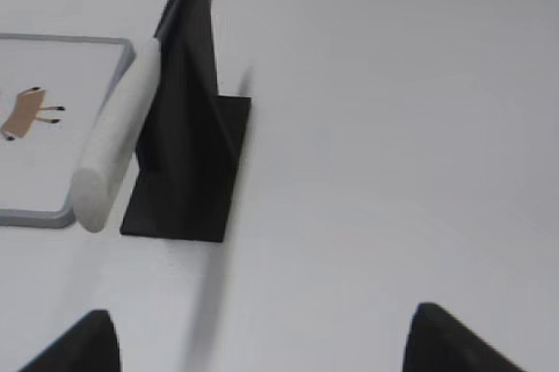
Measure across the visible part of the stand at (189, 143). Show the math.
Actual size ≈ 17.3 cm
Edge pixels: (172, 239), (211, 26)
Size in the image = sqrt((211 - 172)^2 + (239 - 26)^2) = 217 px
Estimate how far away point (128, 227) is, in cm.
43.2
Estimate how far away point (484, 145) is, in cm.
47.8
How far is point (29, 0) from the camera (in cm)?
60.6
